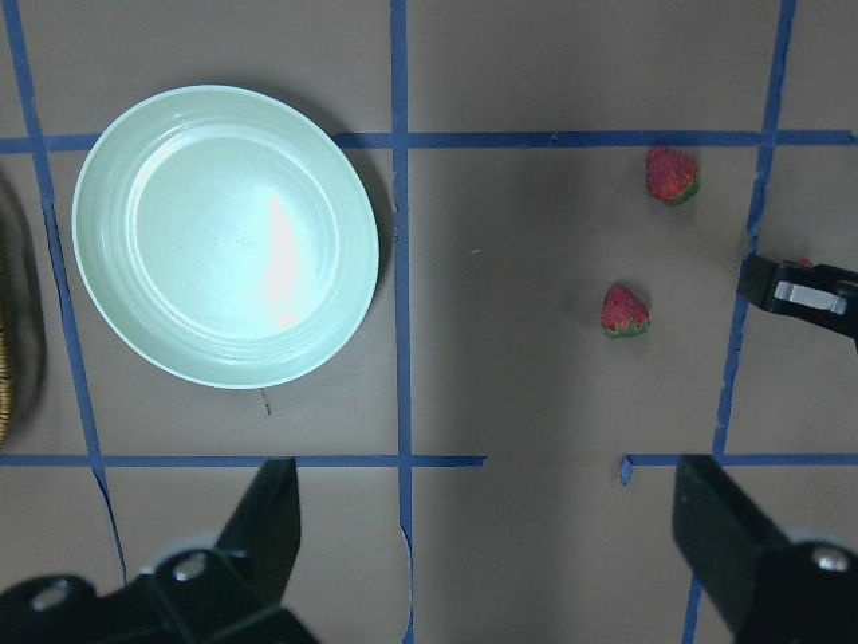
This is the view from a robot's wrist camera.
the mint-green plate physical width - 20 cm
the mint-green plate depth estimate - 42 cm
